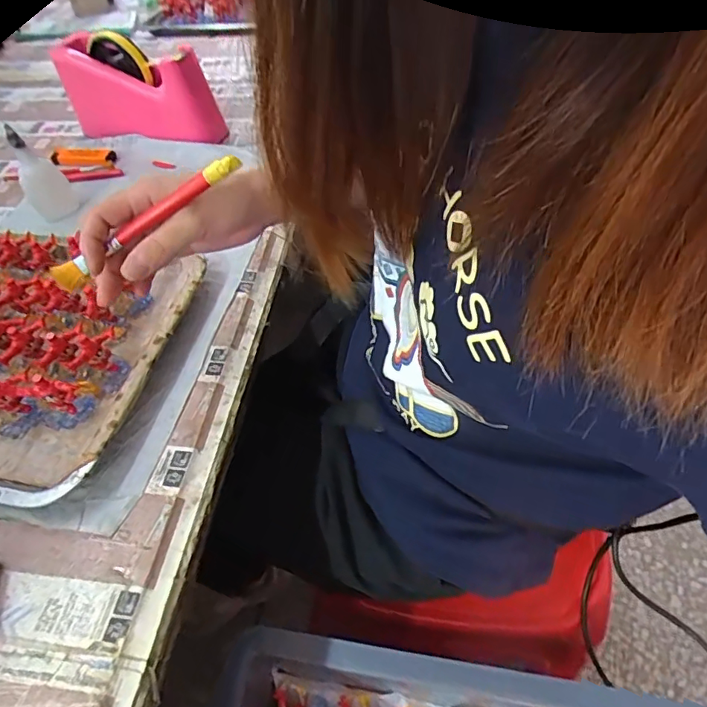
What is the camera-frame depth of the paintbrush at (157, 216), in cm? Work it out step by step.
Edge pixels: (56, 284), (240, 162)
True size across the line of sight ≈ 13.7 cm
Size in pixels = √((240 - 56)² + (284 - 162)²) = 221 px
Focal length ≈ 510 px
Distance from the camera = focal length · true size / size in pixels = 510 · 13.7 / 221 = 31.6 cm
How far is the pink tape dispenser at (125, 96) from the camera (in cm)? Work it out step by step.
Edge pixels: (51, 50), (228, 135)
True size across the line of sight ≈ 23.9 cm
Size in pixels = √((228 - 51)² + (135 - 50)²) = 196 px
Distance from the camera = focal length · true size / size in pixels = 510 · 23.9 / 196 = 62.2 cm
